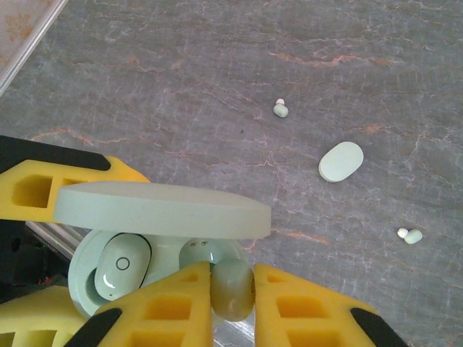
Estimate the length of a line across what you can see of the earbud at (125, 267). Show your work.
Actual span ≈ 1.5 cm
Opposite edges: (99, 259), (145, 274)
Span in pixels = √((145 − 99)² + (274 − 259)²) = 48 px
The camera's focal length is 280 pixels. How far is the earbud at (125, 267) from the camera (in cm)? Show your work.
Distance from the camera = focal length × actual span / span in pixels = 280 × 1.5 / 48 = 8.8 cm
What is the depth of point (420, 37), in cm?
39.9
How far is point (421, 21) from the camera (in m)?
0.40
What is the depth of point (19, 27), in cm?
52.8
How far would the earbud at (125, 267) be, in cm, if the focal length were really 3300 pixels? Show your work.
Distance from the camera = focal length × actual span / span in pixels = 3300 × 1.5 / 48 = 103.1 cm
